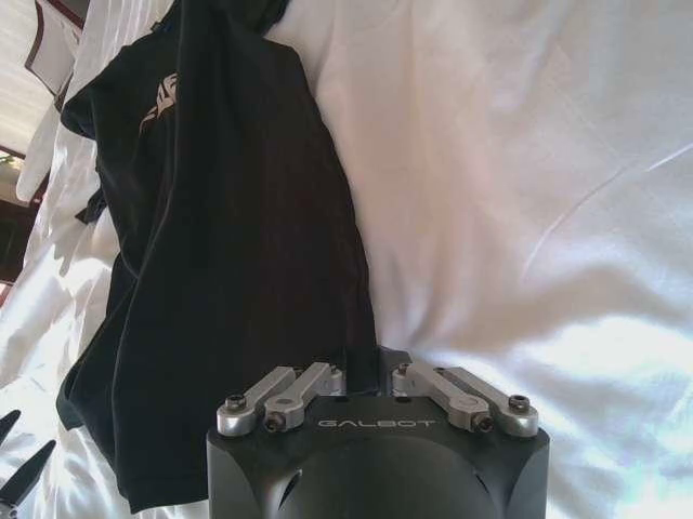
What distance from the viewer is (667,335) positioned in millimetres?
147

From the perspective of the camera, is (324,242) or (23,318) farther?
(23,318)

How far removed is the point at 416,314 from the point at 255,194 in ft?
0.504

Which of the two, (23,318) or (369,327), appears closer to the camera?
(369,327)

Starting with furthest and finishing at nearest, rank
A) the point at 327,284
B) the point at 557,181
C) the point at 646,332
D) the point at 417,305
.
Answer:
1. the point at 327,284
2. the point at 417,305
3. the point at 557,181
4. the point at 646,332

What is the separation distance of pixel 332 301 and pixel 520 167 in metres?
0.115

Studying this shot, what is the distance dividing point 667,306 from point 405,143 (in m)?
0.150

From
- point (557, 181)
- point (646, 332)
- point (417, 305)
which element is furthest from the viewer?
point (417, 305)

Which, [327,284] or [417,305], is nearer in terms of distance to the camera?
[417,305]

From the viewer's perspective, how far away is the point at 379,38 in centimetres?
28.5

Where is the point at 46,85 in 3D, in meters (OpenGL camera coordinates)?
(-2.392, 1.431, -3.389)

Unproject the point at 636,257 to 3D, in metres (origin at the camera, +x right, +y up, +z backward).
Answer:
(0.109, 0.002, -0.155)

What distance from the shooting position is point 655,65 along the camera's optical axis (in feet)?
0.547

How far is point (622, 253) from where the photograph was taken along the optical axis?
0.159m

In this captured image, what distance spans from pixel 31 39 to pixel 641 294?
409.5cm

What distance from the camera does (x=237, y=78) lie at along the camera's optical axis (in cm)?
35.5

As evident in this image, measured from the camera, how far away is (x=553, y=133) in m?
0.185

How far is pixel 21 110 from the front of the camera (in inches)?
135.85

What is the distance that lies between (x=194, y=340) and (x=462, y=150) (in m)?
0.207

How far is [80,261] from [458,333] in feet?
1.653

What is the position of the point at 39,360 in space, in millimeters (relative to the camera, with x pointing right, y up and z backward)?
(-407, -132, -564)

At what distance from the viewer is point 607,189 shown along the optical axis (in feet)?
0.544

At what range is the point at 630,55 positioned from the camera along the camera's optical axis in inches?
6.83
